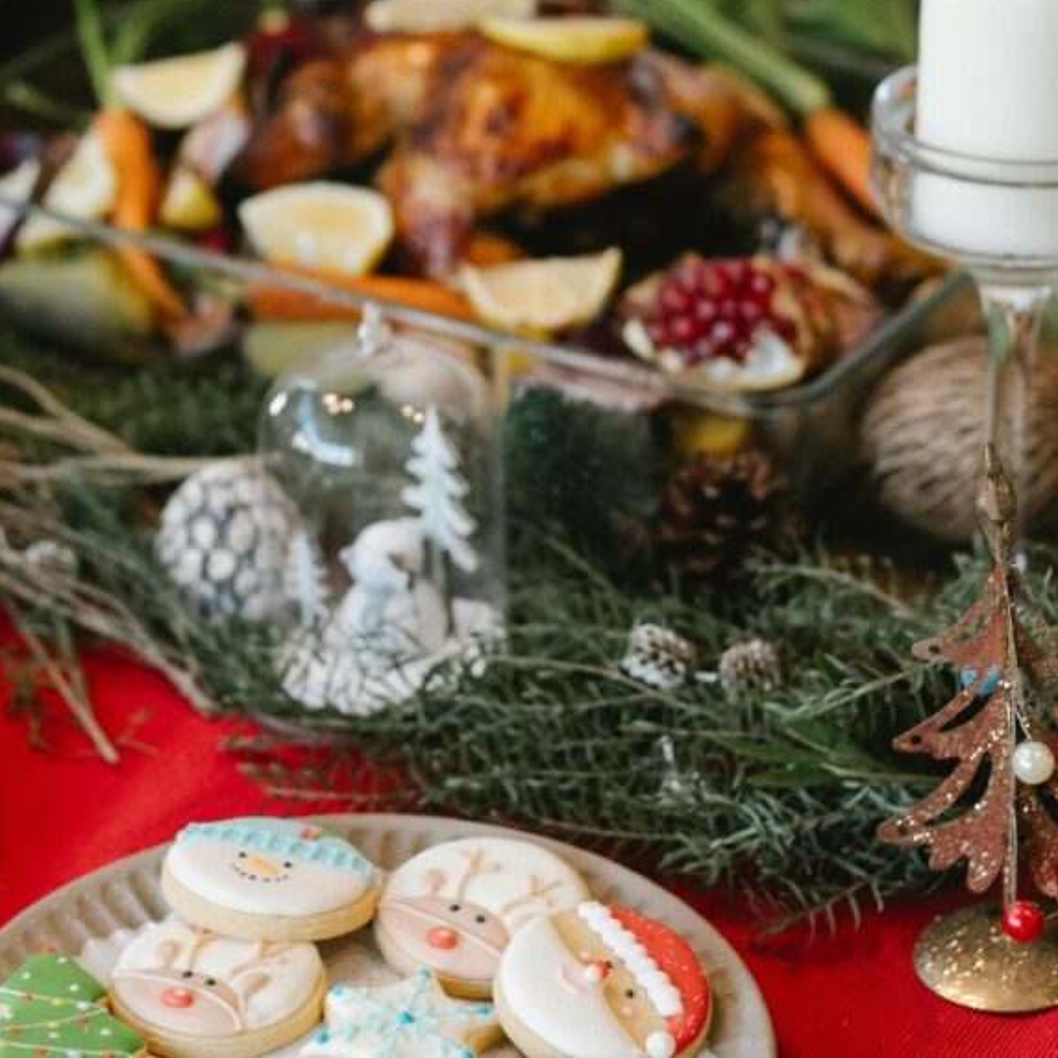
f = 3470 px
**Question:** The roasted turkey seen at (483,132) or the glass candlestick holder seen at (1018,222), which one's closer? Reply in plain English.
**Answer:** The glass candlestick holder, I think.

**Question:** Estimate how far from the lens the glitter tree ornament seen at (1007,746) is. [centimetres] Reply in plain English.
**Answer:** About 93.2 cm from the camera.

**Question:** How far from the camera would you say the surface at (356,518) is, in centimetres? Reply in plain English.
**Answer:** Roughly 108.8 cm.

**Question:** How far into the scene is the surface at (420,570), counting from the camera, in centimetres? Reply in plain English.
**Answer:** Maybe 107.4 cm.

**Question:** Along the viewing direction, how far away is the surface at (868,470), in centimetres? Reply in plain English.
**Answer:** Depth: 111.3 cm.

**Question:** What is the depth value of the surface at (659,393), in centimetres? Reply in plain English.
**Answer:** It's roughly 107.5 cm from the lens.

